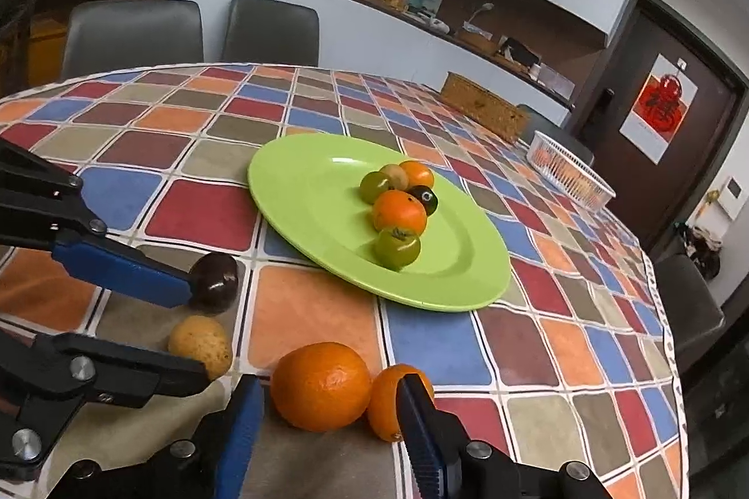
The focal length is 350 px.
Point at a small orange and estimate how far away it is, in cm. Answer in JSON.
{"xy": [396, 207], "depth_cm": 23.2}
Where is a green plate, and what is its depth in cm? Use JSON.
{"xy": [303, 178], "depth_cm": 26.9}
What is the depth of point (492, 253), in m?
0.27
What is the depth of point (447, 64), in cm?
163.8
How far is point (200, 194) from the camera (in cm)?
22.7
